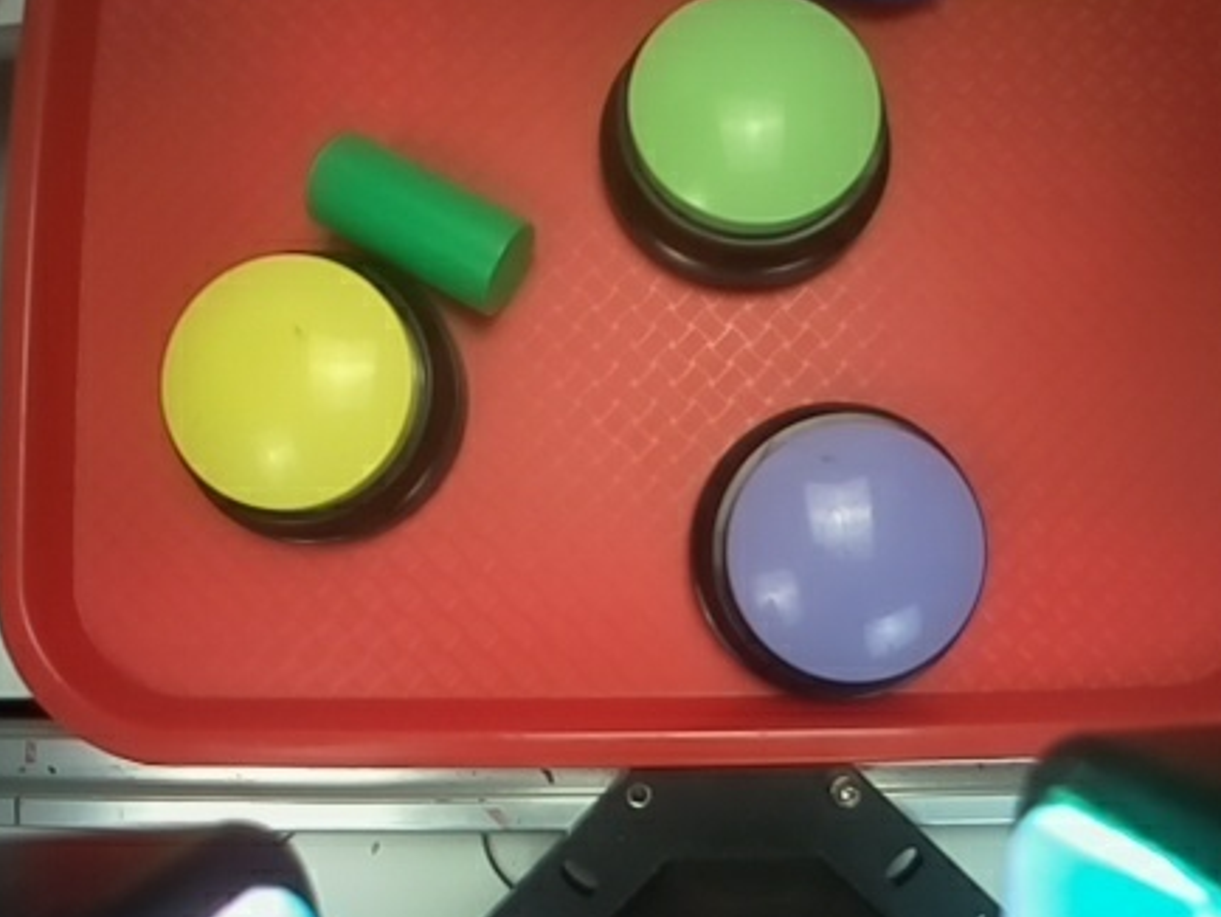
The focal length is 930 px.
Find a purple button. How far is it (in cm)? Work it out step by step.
Pixel: (848, 549)
Edges: (707, 551), (986, 551)
Size in pixels = 986 - 707 = 279 px
Physical size ~ 7.6 cm
Distance from the camera = focal length * physical size / size in pixels = 930 * 7.6 / 279 = 25.3 cm
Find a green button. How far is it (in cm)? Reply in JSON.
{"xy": [752, 116], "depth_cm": 25.0}
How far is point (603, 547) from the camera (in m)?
0.282
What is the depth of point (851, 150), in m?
0.252
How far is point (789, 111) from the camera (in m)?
0.250
